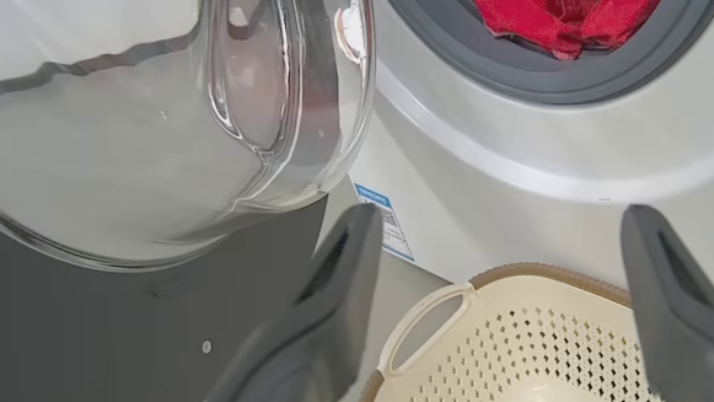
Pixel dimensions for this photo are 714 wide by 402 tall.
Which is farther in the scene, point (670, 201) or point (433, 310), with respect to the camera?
point (433, 310)

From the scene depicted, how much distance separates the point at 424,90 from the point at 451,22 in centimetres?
6.8

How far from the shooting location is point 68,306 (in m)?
0.28

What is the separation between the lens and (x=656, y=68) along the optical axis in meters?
0.34

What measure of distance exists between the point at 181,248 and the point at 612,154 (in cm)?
28.5

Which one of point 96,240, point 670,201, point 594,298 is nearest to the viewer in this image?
point 96,240

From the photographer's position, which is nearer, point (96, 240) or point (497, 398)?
point (96, 240)

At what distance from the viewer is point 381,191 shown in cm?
68.0

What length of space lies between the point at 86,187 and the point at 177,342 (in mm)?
110

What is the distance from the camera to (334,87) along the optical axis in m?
0.35

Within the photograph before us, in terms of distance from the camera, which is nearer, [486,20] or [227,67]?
[227,67]

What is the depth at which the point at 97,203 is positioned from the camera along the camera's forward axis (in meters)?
0.27

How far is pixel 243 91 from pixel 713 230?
0.969 feet

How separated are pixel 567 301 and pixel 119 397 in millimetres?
348

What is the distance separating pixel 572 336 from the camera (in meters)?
0.52

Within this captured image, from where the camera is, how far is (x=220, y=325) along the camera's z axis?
1.208ft

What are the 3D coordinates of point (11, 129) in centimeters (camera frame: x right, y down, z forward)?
(-12.0, -2.6, 23.7)

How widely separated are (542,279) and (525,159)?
0.360 feet

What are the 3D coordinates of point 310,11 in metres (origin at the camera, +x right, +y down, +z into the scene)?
(-0.026, -0.106, 0.344)

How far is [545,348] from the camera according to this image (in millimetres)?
553

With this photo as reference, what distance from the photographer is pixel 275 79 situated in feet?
1.08

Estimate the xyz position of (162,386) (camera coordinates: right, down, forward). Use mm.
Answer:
(-96, 94, 334)

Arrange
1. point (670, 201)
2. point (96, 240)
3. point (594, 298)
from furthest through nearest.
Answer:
point (594, 298)
point (670, 201)
point (96, 240)
